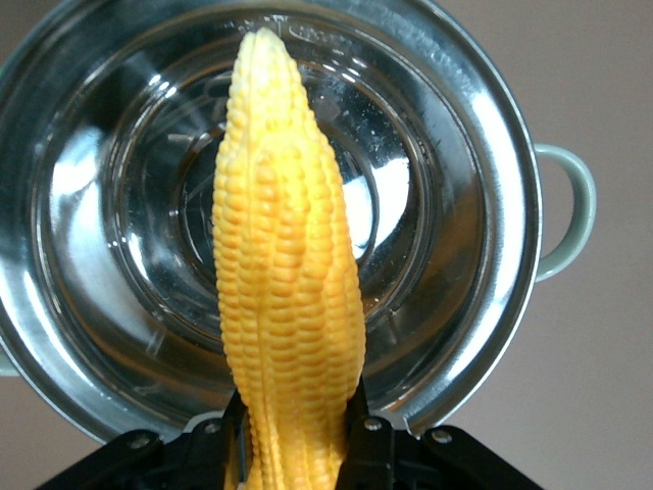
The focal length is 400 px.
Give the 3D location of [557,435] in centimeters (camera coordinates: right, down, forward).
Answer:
(23.4, 19.3, 40.0)

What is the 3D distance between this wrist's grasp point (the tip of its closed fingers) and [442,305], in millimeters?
80

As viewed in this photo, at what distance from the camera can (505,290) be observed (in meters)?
0.179

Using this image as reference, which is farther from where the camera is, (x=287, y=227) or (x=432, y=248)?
(x=432, y=248)

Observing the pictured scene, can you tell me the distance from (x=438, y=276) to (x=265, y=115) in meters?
0.124

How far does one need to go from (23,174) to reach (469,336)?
211mm

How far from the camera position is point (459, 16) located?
0.878 feet

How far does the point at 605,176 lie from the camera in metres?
0.314

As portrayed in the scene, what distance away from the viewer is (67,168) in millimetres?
182

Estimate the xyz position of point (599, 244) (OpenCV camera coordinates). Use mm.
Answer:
(230, -2, 333)

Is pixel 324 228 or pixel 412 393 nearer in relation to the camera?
pixel 324 228

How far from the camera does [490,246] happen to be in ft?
0.600

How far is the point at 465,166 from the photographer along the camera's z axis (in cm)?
18.1

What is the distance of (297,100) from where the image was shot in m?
0.121

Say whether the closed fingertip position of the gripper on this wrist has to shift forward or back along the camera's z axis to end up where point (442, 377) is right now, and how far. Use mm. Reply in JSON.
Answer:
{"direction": "forward", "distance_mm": 25}

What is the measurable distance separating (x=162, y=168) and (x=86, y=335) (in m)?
0.092

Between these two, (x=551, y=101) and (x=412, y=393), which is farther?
(x=551, y=101)

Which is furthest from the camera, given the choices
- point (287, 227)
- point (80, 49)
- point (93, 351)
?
point (93, 351)

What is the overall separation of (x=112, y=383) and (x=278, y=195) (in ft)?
0.449

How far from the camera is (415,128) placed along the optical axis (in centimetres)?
18.6

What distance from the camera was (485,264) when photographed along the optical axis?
7.28 inches

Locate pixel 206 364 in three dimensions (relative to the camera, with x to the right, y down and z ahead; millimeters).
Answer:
(-63, 61, 203)

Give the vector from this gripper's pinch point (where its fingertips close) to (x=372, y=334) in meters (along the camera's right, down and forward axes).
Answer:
(0.034, -0.014, 0.044)

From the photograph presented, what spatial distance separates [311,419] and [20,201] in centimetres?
15.5

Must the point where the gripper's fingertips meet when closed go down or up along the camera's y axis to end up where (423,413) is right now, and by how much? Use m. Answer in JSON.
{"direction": "down", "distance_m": 0.021}

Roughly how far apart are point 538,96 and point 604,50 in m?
0.055

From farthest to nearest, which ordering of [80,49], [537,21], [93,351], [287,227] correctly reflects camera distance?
[537,21]
[93,351]
[80,49]
[287,227]
